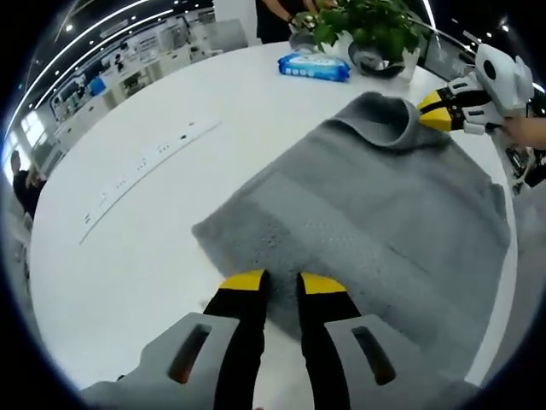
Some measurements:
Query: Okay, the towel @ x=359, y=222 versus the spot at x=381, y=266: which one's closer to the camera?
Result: It's the spot at x=381, y=266.
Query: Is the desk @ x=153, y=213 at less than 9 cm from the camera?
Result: No
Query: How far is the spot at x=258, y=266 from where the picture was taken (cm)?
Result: Looks like 12.4 cm.
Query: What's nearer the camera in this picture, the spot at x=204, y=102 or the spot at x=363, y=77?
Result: Pretty sure it's the spot at x=204, y=102.
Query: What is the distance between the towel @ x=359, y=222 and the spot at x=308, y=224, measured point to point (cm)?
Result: Somewhere around 4.5 cm.
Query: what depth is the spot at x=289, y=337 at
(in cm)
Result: Roughly 9.7 cm.
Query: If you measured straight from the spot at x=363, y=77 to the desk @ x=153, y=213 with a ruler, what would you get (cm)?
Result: approx 54.8 cm
